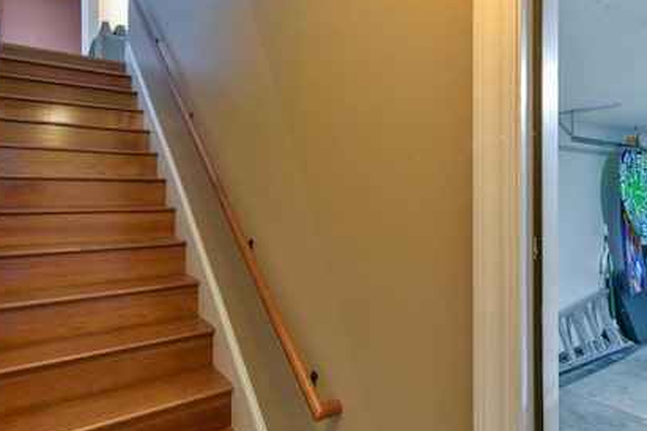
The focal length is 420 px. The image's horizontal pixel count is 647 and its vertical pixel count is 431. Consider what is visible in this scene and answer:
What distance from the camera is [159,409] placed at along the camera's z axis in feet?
5.17

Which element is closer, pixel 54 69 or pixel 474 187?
pixel 474 187

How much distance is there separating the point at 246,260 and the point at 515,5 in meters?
1.15

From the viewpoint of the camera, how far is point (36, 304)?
5.45 ft

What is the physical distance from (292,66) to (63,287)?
4.80 feet

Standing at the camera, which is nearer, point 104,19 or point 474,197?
point 474,197

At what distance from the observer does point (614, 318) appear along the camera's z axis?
5007 mm

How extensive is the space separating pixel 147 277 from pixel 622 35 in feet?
8.68

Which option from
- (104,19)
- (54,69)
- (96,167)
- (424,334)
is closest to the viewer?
(424,334)

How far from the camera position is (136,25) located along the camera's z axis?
3.25m

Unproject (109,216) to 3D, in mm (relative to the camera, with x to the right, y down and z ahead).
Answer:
(-1174, 3, 2188)

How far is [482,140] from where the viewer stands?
789 mm

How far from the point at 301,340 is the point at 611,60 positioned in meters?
2.47

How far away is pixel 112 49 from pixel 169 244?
3506 mm

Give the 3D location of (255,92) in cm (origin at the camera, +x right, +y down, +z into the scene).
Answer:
(-27, -49, 162)

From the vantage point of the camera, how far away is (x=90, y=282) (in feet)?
6.38

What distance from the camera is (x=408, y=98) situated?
964mm

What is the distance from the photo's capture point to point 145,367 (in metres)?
1.74

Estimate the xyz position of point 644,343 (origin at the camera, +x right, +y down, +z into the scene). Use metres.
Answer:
(3.47, 1.39, 5.08)

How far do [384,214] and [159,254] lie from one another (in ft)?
4.98

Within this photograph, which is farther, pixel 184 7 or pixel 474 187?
pixel 184 7

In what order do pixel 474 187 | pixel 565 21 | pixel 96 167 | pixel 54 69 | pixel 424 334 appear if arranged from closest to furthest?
pixel 474 187, pixel 424 334, pixel 565 21, pixel 96 167, pixel 54 69

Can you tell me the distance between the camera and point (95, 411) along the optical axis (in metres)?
1.52
